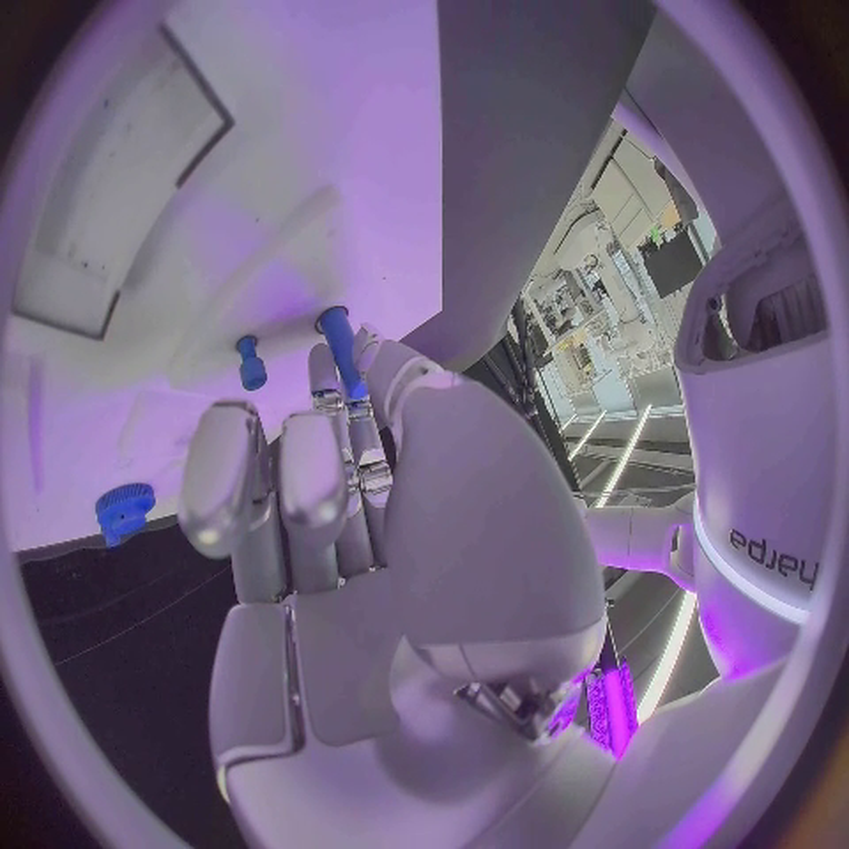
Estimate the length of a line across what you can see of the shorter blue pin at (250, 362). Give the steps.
Real size ~ 2.4 cm
Edge pixels: (244, 337), (257, 390)
Size in pixels = sqrt((257 - 244)**2 + (390 - 337)**2) = 55 px
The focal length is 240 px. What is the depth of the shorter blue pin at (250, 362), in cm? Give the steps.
Depth = focal length * real size / size in pixels = 240 * 2.4 / 55 = 10.5 cm
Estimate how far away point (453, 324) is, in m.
0.300
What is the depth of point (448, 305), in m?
0.240
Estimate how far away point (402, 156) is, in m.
0.077
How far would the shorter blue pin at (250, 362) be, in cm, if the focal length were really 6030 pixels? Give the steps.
Depth = focal length * real size / size in pixels = 6030 * 2.4 / 55 = 263.1 cm
